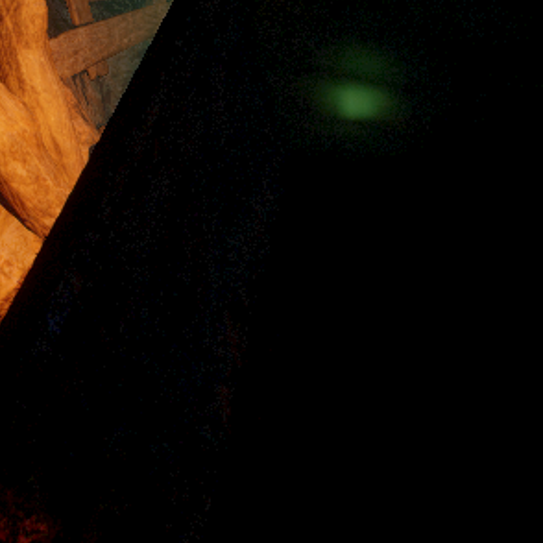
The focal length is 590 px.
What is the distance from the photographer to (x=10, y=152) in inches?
107

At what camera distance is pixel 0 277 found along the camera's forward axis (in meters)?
2.85

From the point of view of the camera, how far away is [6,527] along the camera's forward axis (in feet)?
2.29

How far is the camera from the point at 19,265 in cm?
293

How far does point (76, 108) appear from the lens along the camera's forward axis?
347 centimetres
